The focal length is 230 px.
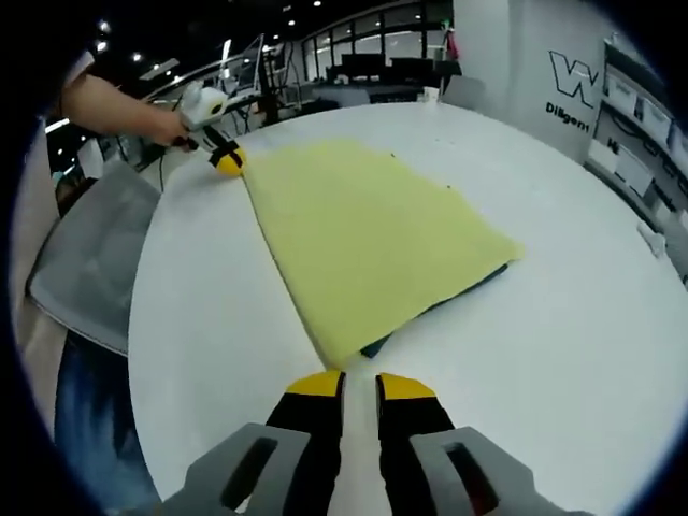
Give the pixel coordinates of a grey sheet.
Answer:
(86, 258)

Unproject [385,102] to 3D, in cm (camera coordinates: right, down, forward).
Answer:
(28.5, -169.4, 184.9)

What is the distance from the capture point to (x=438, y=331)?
0.15m

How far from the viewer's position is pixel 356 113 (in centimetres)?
60.8

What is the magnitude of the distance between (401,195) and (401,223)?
0.175ft

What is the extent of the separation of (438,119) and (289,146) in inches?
18.05

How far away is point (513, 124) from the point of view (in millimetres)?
1632

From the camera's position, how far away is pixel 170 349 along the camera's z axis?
14.0 cm

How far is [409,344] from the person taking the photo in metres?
0.15

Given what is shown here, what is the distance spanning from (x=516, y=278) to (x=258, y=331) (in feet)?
0.74

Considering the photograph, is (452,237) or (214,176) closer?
(452,237)

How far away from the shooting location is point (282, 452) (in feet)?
0.15

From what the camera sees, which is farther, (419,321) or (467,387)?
(419,321)

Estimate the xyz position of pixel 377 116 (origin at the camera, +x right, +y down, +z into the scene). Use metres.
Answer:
(0.061, -0.451, 0.562)

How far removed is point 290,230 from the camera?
0.23m

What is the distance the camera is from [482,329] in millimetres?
147

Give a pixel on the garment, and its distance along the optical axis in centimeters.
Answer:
[366, 242], 20.4 centimeters

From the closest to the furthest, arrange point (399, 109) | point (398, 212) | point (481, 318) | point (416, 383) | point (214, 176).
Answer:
point (416, 383) → point (481, 318) → point (398, 212) → point (214, 176) → point (399, 109)

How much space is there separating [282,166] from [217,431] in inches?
14.37
